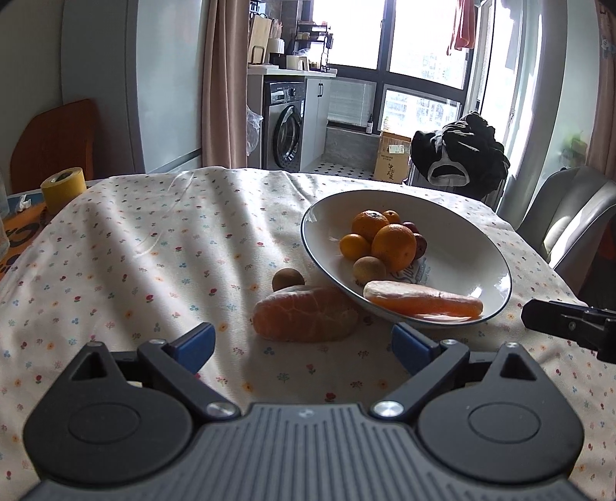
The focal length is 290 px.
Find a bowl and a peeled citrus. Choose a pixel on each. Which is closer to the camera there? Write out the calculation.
Bowl: at (496, 265), depth: about 23.9 cm
Peeled citrus: at (304, 317), depth: about 19.0 cm
Compare the depths: 19.0 < 23.9
Closer: peeled citrus
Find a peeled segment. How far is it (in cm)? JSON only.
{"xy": [422, 300], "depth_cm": 17.9}
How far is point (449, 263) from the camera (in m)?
0.278
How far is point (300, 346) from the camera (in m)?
0.193
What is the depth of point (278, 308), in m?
0.190
